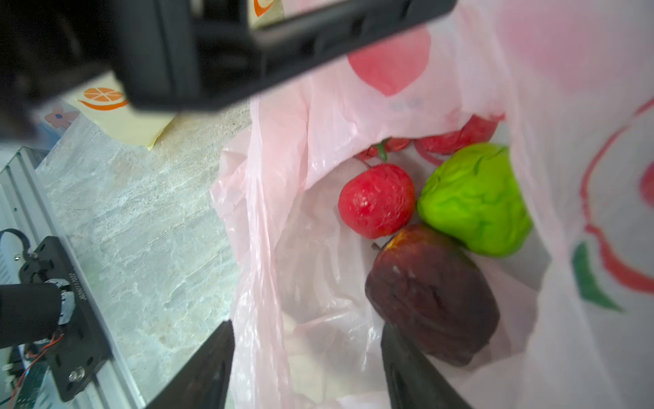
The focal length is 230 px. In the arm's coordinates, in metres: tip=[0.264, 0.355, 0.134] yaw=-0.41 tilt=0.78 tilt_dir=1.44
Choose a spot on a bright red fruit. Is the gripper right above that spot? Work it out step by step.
Bright red fruit: at (378, 196)
Spot straight below the gripper: (349, 303)
Error right in the picture ~ 0.030 m
Error up in the picture ~ 0.076 m
Picture right, in the arm's axes = (cos(yaw), sin(yaw)) = (cos(-0.41), sin(-0.41)) = (0.917, -0.399)
Picture up, in the arm's axes = (-sin(yaw), cos(yaw)) = (0.399, 0.917)
Move = error right * picture right + error up * picture up = 0.030 * (0.917, -0.399) + 0.076 * (0.399, 0.917) = (0.058, 0.058) m
New position = tip + move = (0.264, 0.355) + (0.058, 0.058) = (0.322, 0.413) m
Length of the move = sqrt(0.058**2 + 0.058**2) = 0.082 m
Lined up (within 0.02 m)? 0.082 >= 0.02, so no
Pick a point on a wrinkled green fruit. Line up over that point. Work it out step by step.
Wrinkled green fruit: at (471, 205)
Spot straight below the gripper: (349, 303)
Error right in the picture ~ 0.087 m
Error up in the picture ~ 0.063 m
Picture right, in the arm's axes = (cos(yaw), sin(yaw)) = (cos(-0.41), sin(-0.41)) = (0.917, -0.399)
Picture up, in the arm's axes = (-sin(yaw), cos(yaw)) = (0.399, 0.917)
Move = error right * picture right + error up * picture up = 0.087 * (0.917, -0.399) + 0.063 * (0.399, 0.917) = (0.105, 0.023) m
New position = tip + move = (0.264, 0.355) + (0.105, 0.023) = (0.369, 0.378) m
Length of the move = sqrt(0.105**2 + 0.023**2) = 0.107 m
Lined up already (within 0.02 m)? 0.107 >= 0.02, so no
